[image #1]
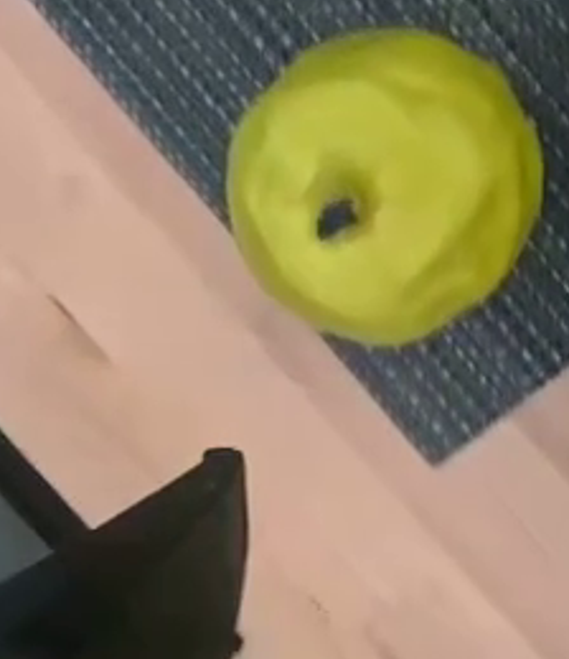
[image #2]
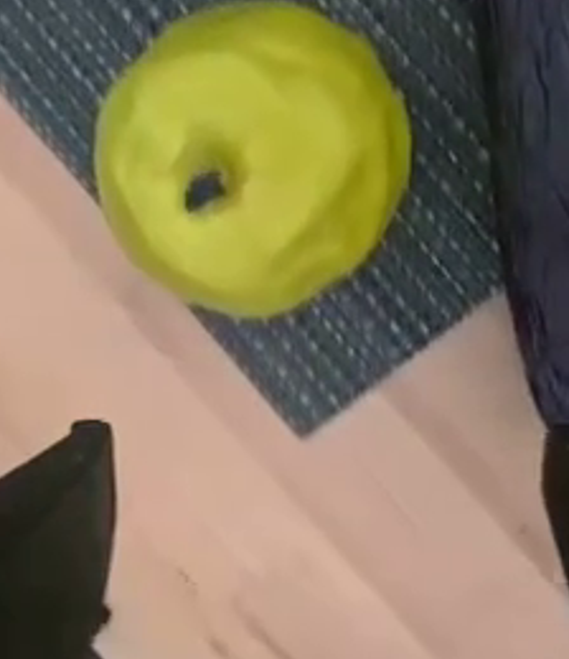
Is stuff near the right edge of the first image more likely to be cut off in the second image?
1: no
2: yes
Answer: 1
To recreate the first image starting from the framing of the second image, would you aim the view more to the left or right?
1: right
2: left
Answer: 2
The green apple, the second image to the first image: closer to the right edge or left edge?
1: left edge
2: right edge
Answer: 2
